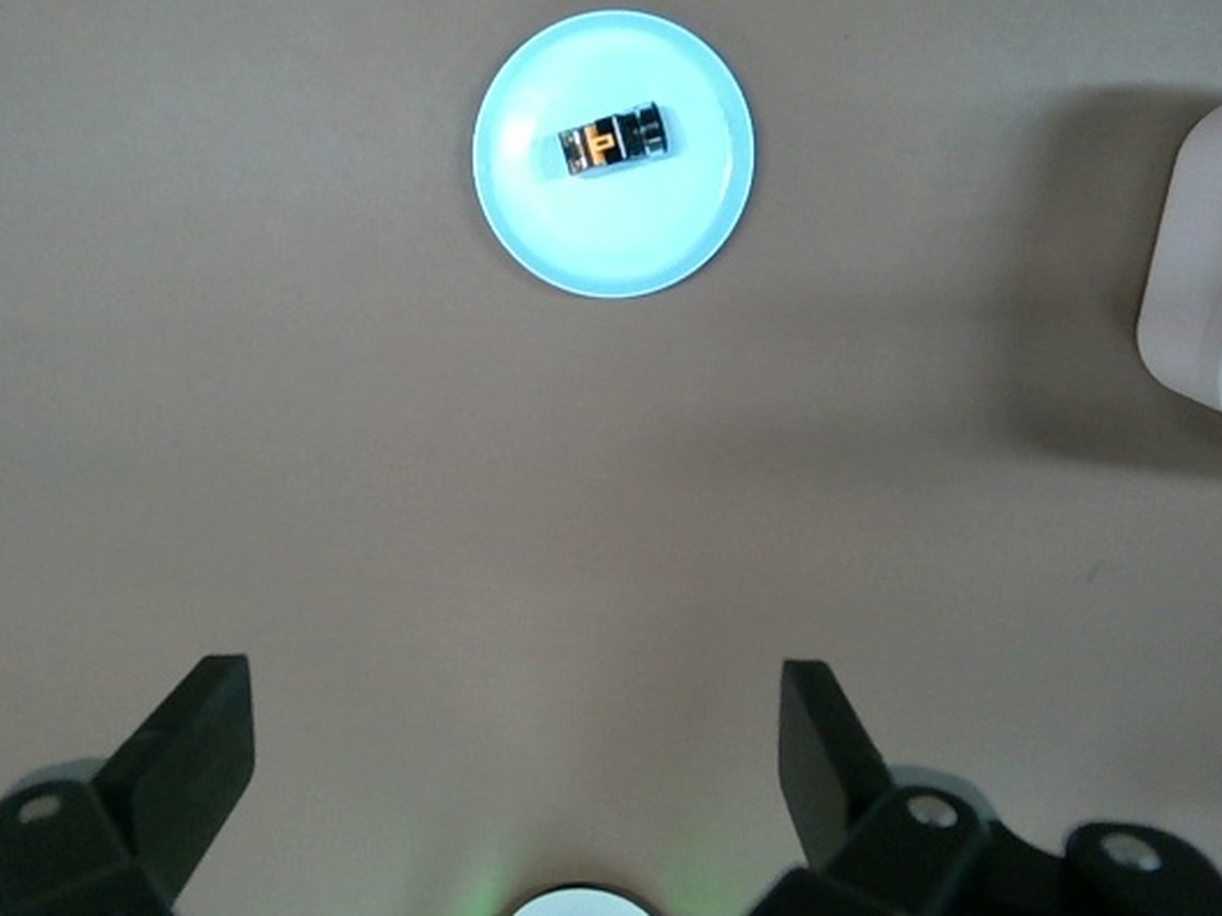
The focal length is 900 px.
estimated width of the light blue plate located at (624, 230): 7 in
